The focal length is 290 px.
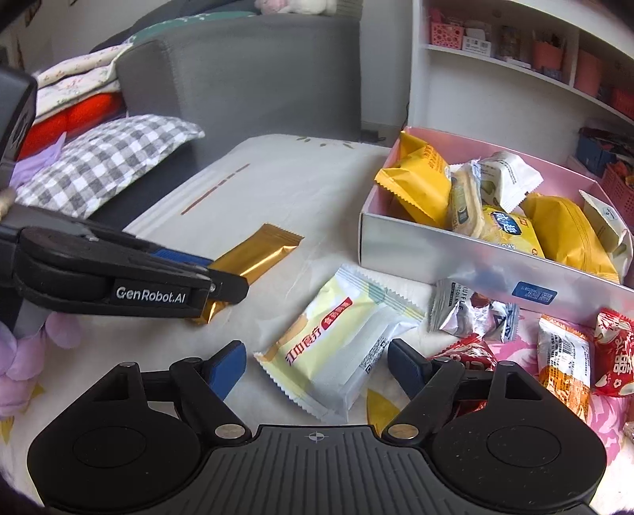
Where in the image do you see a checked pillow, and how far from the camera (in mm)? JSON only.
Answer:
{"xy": [106, 162], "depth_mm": 273}

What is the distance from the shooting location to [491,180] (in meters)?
0.222

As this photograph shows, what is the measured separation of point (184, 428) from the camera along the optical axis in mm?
54

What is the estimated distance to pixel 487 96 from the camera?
0.811 metres

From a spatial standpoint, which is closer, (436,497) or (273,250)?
(436,497)

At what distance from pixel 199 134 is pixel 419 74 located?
0.605m

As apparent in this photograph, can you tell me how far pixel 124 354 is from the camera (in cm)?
16.5

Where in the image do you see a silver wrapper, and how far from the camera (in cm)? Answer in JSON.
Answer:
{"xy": [471, 312], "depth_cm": 15.7}

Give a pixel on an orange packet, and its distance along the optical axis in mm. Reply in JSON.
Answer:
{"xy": [564, 361], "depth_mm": 124}

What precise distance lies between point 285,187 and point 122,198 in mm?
214

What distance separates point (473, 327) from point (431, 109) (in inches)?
43.32

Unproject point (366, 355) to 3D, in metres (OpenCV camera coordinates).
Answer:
(0.025, 0.042, 0.147)

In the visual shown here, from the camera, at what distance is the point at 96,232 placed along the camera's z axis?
0.441 ft

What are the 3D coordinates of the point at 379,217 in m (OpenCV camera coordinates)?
(0.037, -0.034, 0.173)

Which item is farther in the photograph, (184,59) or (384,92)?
(384,92)

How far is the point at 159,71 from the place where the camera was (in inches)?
12.99

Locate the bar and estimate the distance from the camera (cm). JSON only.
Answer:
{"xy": [258, 251], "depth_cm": 20.9}

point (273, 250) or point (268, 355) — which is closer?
point (268, 355)

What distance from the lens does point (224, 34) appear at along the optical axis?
0.360 meters

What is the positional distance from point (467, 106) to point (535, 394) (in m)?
1.168

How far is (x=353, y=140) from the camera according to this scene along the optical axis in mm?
1020
